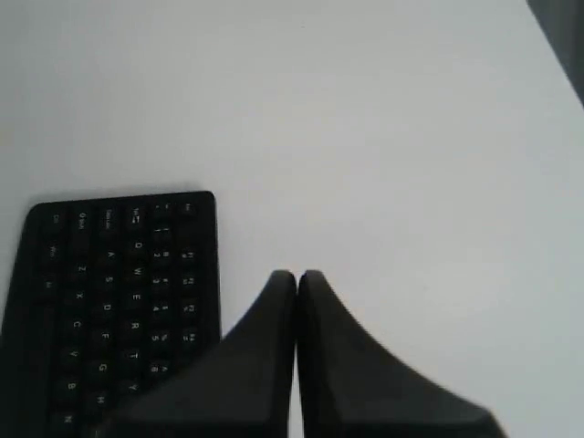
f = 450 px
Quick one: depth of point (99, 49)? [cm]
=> About 42.2 centimetres from the camera.
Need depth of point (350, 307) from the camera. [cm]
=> Its depth is about 33.9 centimetres.
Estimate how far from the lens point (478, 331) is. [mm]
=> 342 millimetres from the camera.
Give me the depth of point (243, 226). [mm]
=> Somewhere near 357 millimetres.
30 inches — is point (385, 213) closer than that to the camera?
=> Yes
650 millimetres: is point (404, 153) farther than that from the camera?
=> No
